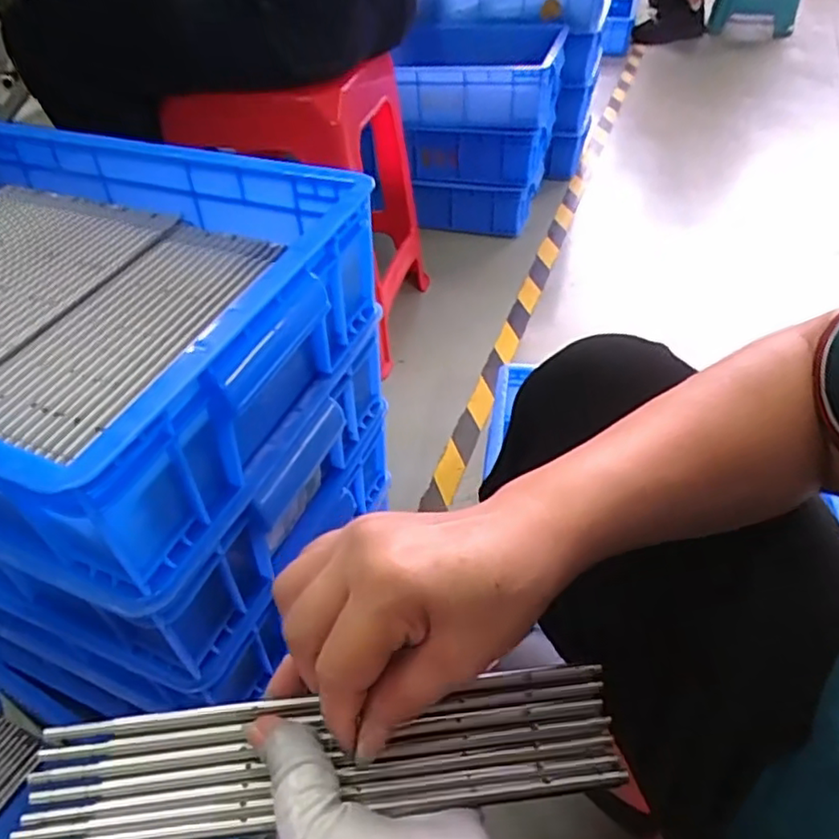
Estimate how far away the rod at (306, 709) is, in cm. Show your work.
Opposite edges: (44, 741), (598, 677)
True size ≈ 25.5 cm
Size in the image = √((598 - 44)² + (741 - 677)²) = 558 px
Focal length ≈ 640 px
Distance from the camera = focal length · true size / size in the image = 640 · 25.5 / 558 = 29.2 cm
